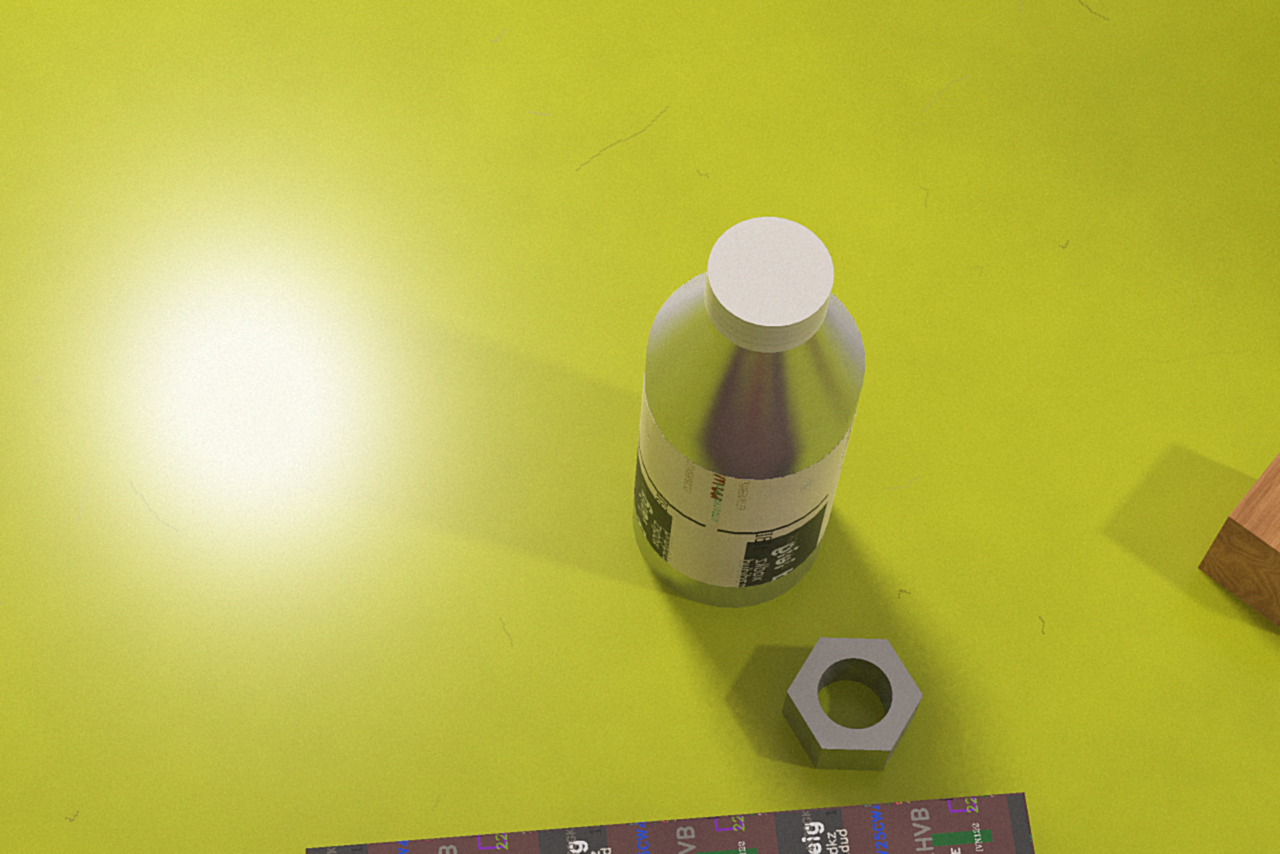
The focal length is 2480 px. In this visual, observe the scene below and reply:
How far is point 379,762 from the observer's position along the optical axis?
677mm

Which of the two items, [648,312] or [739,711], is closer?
[739,711]

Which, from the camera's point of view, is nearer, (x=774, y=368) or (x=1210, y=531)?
(x=774, y=368)

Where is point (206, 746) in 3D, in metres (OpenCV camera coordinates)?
(-0.118, 0.087, 0.677)

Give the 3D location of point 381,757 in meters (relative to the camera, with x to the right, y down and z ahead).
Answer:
(-0.071, 0.090, 0.678)

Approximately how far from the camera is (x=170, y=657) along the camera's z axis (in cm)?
68.8

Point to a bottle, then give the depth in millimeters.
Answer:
[745,417], 608 millimeters

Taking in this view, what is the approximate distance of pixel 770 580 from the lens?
0.69 metres

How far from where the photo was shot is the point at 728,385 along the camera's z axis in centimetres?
60.4

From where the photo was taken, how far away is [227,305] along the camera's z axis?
2.425ft

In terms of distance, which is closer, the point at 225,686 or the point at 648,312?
the point at 225,686

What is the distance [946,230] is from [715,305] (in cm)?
19.1

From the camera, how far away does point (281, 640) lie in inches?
27.24

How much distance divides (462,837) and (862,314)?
212 mm

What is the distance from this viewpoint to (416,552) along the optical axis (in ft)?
2.31

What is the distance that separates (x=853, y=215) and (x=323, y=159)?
16.4cm

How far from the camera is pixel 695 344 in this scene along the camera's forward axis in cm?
60.6

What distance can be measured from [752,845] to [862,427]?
14.9cm
